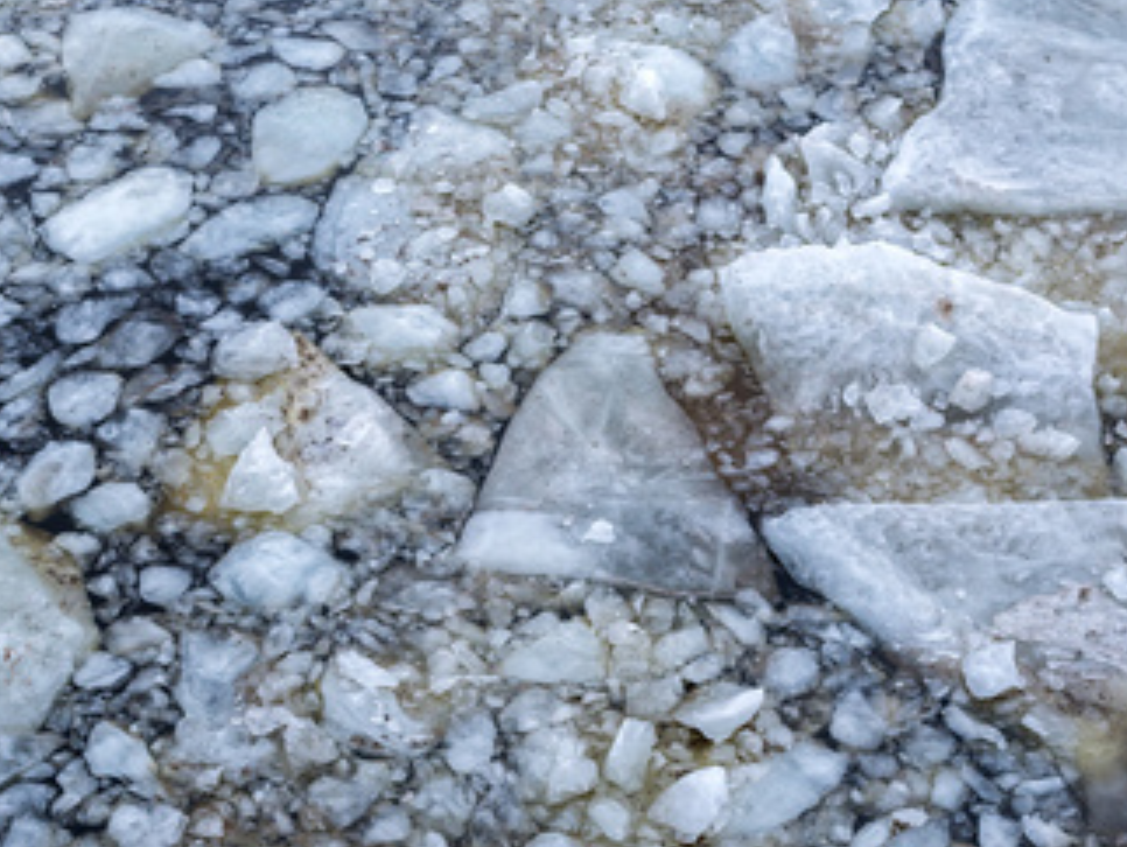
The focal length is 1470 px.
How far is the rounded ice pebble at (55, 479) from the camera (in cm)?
214.3
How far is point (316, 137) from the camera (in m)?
2.605
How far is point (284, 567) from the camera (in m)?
2.012
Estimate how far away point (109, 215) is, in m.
2.479
